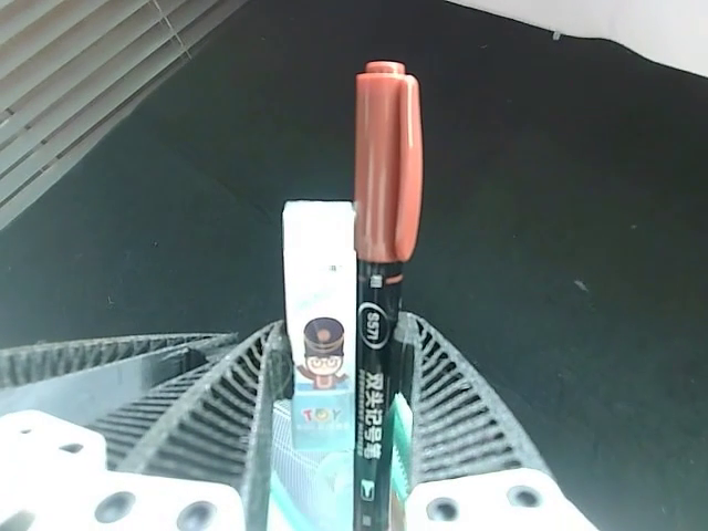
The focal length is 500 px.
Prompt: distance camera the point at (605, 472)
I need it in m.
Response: 0.302 m

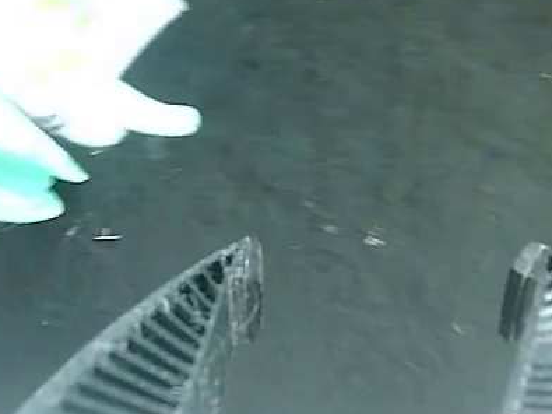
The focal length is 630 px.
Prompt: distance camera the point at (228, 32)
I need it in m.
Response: 0.259 m

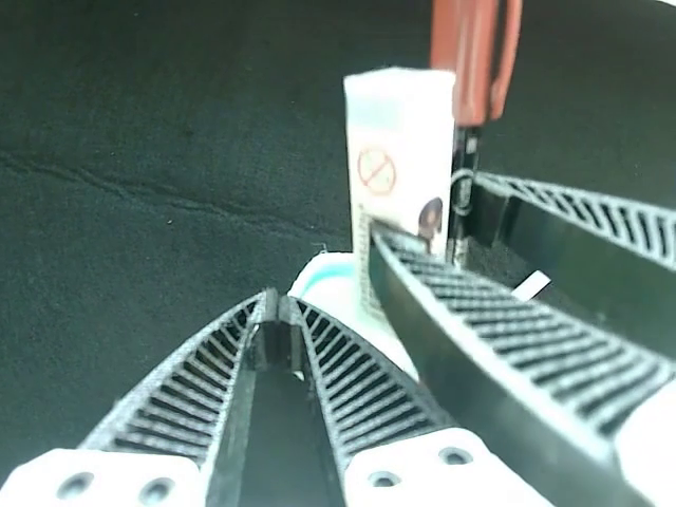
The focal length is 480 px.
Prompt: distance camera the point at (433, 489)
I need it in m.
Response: 0.068 m

